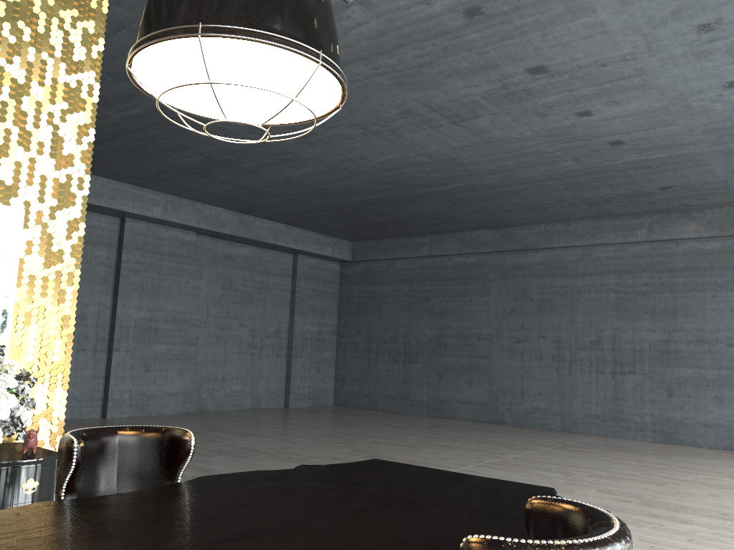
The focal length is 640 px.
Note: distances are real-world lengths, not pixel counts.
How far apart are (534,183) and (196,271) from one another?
7359mm

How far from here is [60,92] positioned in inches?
183

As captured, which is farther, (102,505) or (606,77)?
(606,77)

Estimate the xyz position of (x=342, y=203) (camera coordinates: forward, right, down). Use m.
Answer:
(12.60, -0.49, -1.29)

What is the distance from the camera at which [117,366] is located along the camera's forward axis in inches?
473

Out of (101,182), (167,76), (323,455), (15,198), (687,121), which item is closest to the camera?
(167,76)

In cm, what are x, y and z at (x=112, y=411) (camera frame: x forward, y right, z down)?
(1188, -476, 267)

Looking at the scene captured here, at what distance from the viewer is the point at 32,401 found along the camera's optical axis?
4.00m

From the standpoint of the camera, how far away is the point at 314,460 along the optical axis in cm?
830

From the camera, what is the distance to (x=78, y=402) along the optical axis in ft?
37.9

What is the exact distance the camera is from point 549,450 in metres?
10.2

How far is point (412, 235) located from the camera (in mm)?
15681

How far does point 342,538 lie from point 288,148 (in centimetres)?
801

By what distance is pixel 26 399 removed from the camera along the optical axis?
398 cm

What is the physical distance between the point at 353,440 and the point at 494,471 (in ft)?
9.77

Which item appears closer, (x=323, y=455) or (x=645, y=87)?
(x=645, y=87)

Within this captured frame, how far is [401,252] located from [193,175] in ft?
20.8

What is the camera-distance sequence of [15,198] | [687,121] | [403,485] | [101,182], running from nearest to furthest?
1. [403,485]
2. [15,198]
3. [687,121]
4. [101,182]

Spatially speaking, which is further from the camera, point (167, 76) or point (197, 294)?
point (197, 294)

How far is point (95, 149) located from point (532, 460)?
7.99 metres

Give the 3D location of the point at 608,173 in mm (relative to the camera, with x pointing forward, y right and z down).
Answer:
(9813, 3735, -1467)

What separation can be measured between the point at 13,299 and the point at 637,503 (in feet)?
20.0

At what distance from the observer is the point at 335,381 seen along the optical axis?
55.3 feet
